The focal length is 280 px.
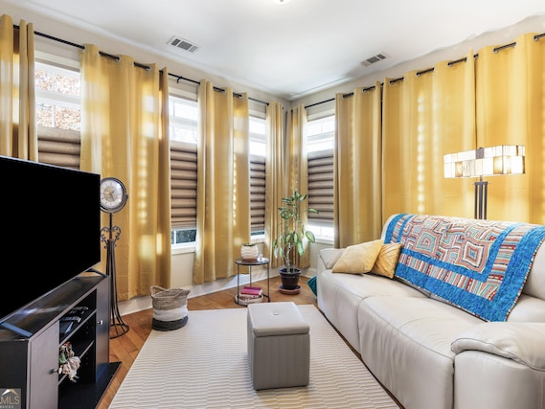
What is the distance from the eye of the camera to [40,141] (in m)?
2.42

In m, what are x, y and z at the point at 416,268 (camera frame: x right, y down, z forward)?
(1.21, 0.54, 2.43)

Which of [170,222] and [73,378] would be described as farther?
[170,222]

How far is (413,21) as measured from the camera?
263 centimetres

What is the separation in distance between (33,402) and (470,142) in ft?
11.8

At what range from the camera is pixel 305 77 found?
3.82m

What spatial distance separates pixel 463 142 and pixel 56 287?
3.50m

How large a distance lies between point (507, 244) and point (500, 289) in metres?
0.31

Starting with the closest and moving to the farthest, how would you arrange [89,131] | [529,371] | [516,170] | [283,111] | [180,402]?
[529,371], [180,402], [516,170], [89,131], [283,111]

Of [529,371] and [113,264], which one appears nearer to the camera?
[529,371]

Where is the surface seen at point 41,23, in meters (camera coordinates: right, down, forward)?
(-2.03, -1.59, 2.45)

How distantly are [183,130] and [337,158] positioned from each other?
2056 mm

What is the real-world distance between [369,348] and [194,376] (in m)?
1.19

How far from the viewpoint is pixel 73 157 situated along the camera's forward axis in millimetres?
2592

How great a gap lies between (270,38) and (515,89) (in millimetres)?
2275

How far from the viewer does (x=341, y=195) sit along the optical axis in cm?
388

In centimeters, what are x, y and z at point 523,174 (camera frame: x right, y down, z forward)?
(216, -26, 250)

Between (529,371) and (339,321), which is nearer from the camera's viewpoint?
(529,371)

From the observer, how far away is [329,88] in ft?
13.5

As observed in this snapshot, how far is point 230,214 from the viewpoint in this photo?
3.72m

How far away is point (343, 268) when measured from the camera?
275cm

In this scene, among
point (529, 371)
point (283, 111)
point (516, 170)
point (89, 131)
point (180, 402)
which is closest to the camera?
point (529, 371)

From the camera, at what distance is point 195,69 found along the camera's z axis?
3494mm
